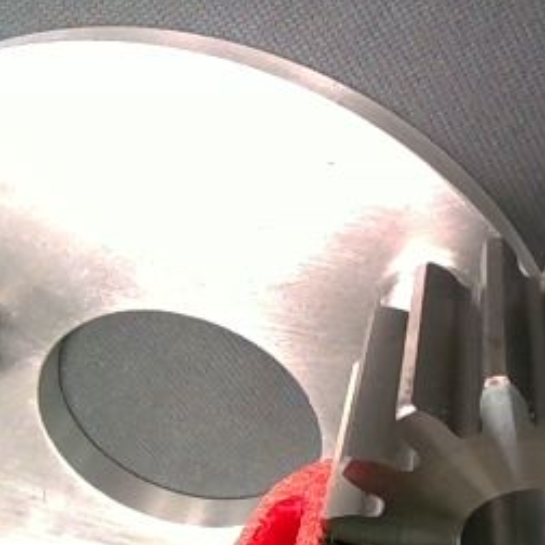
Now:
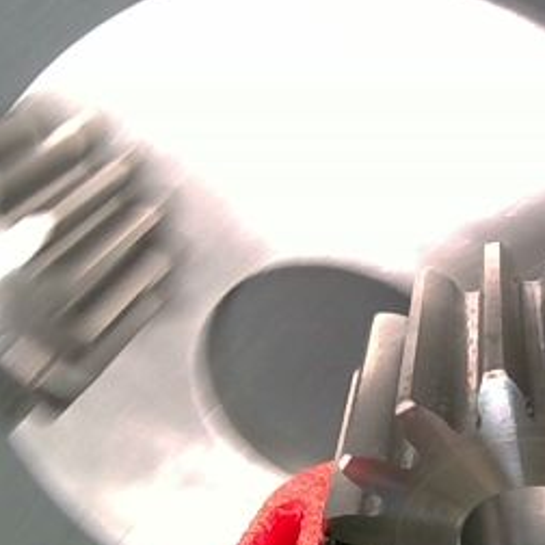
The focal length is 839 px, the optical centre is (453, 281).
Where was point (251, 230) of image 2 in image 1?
[62, 282]
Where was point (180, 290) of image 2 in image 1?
[7, 346]
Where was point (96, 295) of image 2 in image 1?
out of view
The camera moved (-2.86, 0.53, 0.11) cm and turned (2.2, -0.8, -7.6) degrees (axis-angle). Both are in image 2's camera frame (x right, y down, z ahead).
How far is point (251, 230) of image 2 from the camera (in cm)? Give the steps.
Match in image 1: (62, 282)
Lens distortion: small
Without the rotation = (62, 282) rotated by (-2.2, 0.8, 7.6) degrees = (77, 263)
Disparity in x = 77 − 251 = -174 px
Pixels from centre = 77 − 453 = -376 px
Depth = (focal length × move right − pixels from centre × move ahead) / disparity = (839 × (-2.86) − (-376) × 0.11) / (-174) = (-2399.54 − (-41.36)) / (-174) = -2358.18 / (-174) = 13.6 cm
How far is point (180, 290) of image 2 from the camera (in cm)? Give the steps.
Match in image 1: (7, 346)
Lens distortion: small
Without the rotation = (7, 346) rotated by (-2.2, 0.8, 7.6) degrees = (14, 319)
Disparity in x = 14 − 180 = -166 px
Pixels from centre = 14 − 453 = -439 px
Depth = (focal length × move right − pixels from centre × move ahead) / disparity = (839 × (-2.86) − (-439) × 0.11) / (-166) = (-2399.54 − (-48.29)) / (-166) = -2351.25 / (-166) = 14.2 cm
